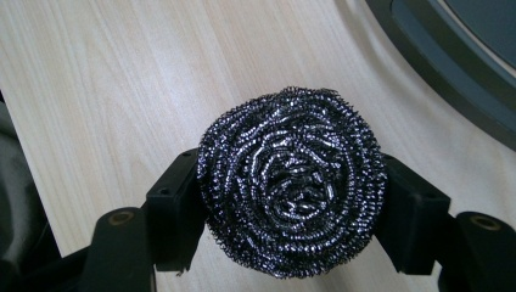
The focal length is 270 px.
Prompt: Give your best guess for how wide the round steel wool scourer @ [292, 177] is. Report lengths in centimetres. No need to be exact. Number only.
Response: 5

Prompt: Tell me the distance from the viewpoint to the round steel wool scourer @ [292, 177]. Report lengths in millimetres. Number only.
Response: 61

